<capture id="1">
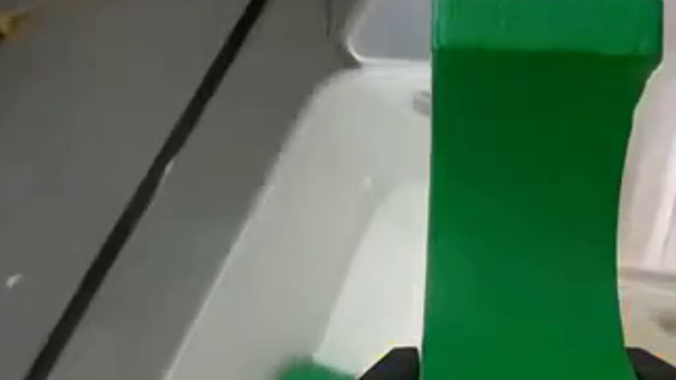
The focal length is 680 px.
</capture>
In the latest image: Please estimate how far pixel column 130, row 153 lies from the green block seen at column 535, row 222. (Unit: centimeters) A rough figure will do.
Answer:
The distance is about 207 centimeters.
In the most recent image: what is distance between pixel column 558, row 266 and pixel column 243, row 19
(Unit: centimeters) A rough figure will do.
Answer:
They're about 223 centimeters apart.
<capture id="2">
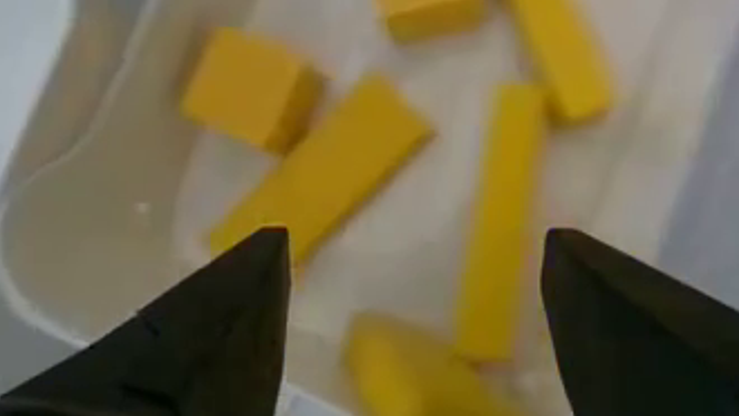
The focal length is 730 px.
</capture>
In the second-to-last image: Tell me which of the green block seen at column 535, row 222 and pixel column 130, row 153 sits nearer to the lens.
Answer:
The green block seen at column 535, row 222, by the look of it.
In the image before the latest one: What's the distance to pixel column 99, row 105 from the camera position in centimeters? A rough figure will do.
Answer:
Looks like 228 centimeters.
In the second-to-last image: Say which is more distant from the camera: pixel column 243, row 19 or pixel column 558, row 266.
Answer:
Probably pixel column 243, row 19.
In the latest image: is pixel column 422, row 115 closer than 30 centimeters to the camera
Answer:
yes
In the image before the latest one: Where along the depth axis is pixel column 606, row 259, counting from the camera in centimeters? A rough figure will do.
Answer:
Depth: 9 centimeters.
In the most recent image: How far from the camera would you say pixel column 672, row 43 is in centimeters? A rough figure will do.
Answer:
The camera is 22 centimeters from pixel column 672, row 43.
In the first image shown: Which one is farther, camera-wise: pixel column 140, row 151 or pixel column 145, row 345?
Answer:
It would be pixel column 140, row 151.
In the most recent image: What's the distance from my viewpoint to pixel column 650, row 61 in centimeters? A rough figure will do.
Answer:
Around 22 centimeters.
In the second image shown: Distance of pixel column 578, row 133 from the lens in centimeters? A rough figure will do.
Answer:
About 22 centimeters from the camera.
